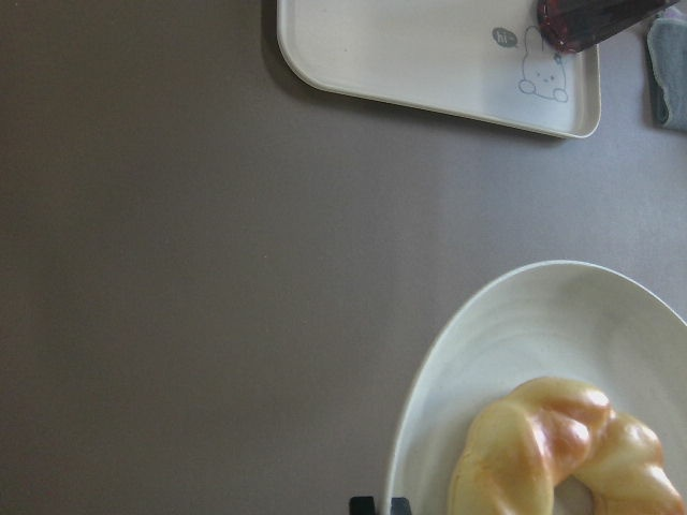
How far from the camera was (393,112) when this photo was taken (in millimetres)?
365

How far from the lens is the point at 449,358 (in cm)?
20.1

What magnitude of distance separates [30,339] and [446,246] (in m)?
0.273

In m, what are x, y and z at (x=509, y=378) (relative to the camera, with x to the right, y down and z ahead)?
(0.070, 0.050, 0.212)

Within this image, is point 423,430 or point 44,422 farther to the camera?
point 44,422

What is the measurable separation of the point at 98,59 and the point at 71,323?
0.477ft

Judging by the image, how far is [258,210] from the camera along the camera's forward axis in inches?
12.33

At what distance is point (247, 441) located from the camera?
0.986ft

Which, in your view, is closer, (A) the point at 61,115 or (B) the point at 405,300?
(A) the point at 61,115

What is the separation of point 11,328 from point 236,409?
0.415ft

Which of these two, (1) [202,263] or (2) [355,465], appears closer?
(1) [202,263]

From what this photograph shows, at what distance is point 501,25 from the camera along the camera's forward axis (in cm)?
41.9

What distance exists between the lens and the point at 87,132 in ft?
0.891

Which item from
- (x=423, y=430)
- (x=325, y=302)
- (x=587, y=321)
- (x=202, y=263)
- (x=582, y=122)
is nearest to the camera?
(x=423, y=430)

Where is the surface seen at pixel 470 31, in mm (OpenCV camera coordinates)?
(102, -184, 402)

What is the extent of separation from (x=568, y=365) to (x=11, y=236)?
0.277 m

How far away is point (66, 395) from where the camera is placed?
25.9 centimetres

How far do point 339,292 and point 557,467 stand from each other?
7.27 inches

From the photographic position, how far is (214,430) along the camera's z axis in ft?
0.958

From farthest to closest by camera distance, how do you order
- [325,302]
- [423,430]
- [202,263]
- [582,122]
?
1. [582,122]
2. [325,302]
3. [202,263]
4. [423,430]

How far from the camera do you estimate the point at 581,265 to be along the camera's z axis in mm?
215

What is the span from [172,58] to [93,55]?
4.2 cm

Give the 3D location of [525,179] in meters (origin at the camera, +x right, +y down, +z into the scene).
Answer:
(0.153, -0.068, 0.423)
